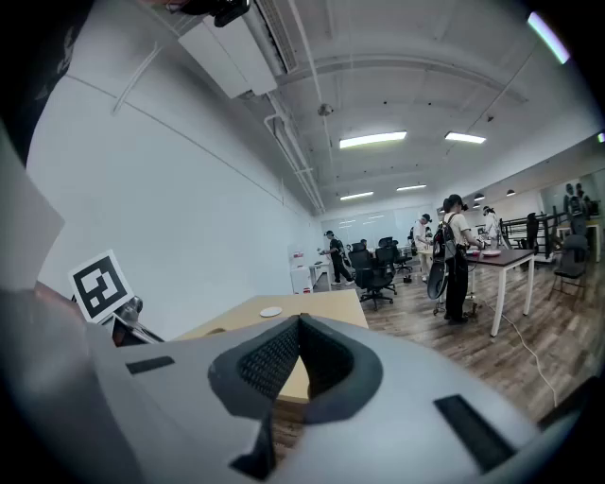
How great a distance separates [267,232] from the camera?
1817 mm

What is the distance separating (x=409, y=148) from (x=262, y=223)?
171.74 inches

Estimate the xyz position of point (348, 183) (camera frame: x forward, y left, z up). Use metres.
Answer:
(4.979, -1.701, 2.177)

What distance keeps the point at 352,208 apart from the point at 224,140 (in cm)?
474.1

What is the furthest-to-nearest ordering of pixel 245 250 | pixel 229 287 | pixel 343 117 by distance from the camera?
1. pixel 343 117
2. pixel 245 250
3. pixel 229 287

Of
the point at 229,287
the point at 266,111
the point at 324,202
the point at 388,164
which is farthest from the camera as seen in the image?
the point at 324,202

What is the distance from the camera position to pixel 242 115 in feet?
4.66

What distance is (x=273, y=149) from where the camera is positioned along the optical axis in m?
2.38

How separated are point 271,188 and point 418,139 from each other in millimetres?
3829

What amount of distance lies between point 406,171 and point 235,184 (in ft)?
17.98

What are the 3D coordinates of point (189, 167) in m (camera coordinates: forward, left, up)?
(0.781, 0.795, 0.523)

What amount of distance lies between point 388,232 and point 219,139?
540.1cm

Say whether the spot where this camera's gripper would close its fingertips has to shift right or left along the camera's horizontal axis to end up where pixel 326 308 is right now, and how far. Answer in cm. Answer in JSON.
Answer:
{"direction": "right", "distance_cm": 15.8}

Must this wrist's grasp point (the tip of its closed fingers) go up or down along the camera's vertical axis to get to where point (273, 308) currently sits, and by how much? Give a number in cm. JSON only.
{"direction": "down", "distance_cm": 41.1}

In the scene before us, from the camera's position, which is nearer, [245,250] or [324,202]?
[245,250]

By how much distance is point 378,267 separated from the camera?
2.35 meters

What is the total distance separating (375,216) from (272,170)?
13.654 ft

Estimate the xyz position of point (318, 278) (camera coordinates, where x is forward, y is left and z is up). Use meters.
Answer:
(4.596, -0.505, -1.194)

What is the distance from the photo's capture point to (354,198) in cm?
504.7

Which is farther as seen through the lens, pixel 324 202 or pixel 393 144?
pixel 324 202

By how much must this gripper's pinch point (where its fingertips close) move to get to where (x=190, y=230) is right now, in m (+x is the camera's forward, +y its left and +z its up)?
(0.680, 0.721, 0.131)

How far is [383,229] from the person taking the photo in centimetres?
480.1

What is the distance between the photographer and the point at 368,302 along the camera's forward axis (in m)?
2.32

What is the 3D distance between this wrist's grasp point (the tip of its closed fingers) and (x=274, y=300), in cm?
115.4

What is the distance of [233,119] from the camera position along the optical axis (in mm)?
1265

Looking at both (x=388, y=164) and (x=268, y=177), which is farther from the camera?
(x=388, y=164)

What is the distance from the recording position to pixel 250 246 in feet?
4.70
